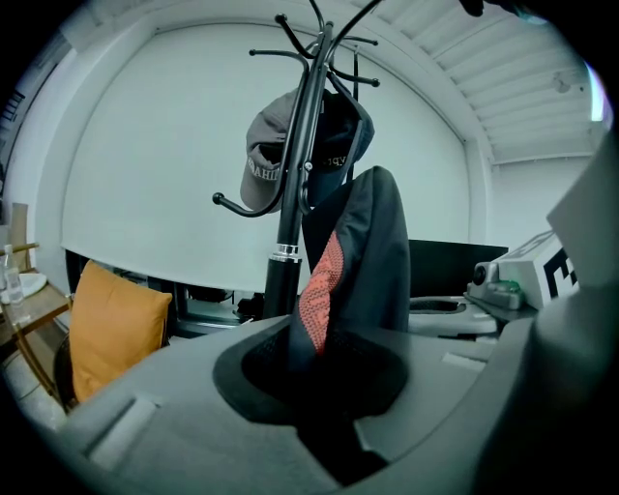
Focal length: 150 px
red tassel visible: no
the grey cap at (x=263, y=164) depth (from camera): 0.217 meters
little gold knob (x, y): little gold knob not visible
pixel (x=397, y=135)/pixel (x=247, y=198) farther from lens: pixel (x=397, y=135)
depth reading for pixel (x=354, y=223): 0.098 meters
